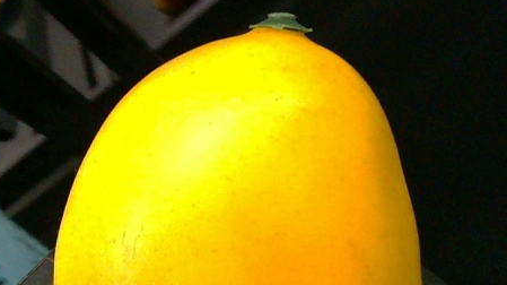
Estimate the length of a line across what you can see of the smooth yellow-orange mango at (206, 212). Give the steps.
Real span: about 5.7 cm
Edge pixels: (63, 212), (413, 212)
Span in the image = 413 - 63 = 350 px
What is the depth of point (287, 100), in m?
0.066
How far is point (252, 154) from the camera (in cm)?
6.3
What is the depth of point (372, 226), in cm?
6.3
